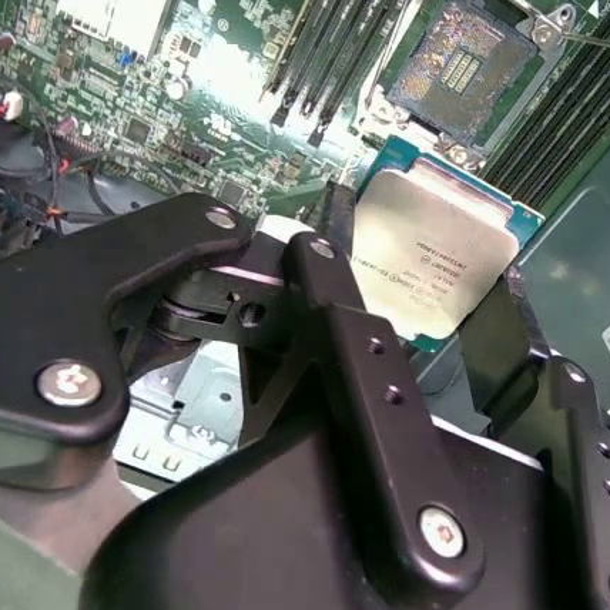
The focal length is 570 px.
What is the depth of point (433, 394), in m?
0.355
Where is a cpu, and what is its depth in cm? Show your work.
Pixel: (435, 250)
Endpoints: (361, 194), (490, 289)
Span in pixels = sqrt((490 - 361)**2 + (289 - 194)**2) = 160 px
Actual span ~ 4.3 cm
Depth = focal length * actual span / span in pixels = 570 * 4.3 / 160 = 15.3 cm
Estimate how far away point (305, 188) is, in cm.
32.0
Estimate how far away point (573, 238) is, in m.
0.297
